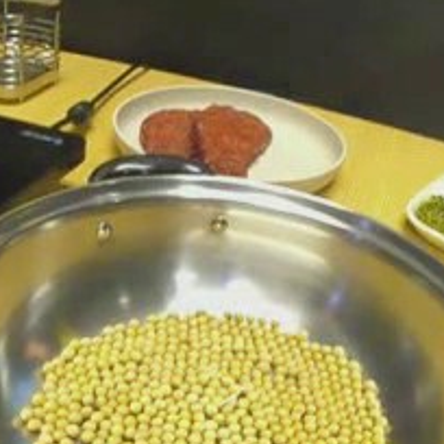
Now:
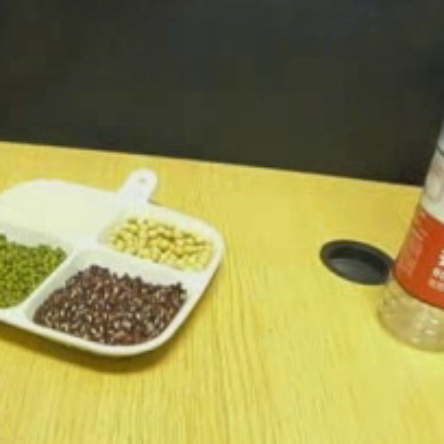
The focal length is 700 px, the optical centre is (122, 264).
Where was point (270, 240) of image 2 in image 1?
out of view
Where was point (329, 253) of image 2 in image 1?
out of view
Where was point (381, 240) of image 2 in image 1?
out of view
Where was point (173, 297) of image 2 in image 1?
out of view
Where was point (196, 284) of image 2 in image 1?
out of view
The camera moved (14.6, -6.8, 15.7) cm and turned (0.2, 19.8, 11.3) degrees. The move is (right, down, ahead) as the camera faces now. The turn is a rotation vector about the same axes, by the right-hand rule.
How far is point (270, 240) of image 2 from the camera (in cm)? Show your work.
Match in image 1: out of view, so can't triangulate
Estimated depth ≈ 51.9 cm
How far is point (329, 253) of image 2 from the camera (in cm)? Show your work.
Match in image 1: out of view, so can't triangulate
Estimated depth ≈ 50.6 cm
